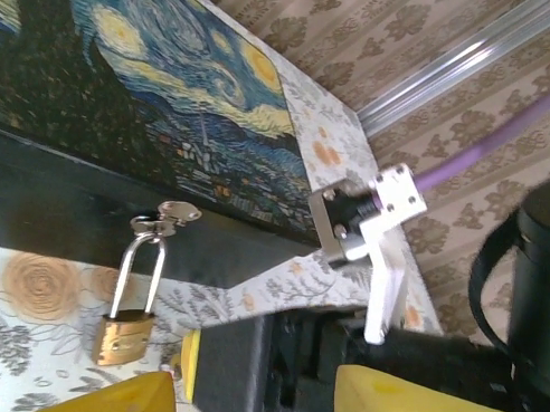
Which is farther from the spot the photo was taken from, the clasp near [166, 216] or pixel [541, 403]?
The clasp near [166, 216]
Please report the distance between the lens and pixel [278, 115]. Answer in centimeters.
32.8 cm
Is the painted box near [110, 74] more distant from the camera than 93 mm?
Yes
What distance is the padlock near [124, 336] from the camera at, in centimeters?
21.5 cm
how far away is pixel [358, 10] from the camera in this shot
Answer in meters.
0.655 m
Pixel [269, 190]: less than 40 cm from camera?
Yes
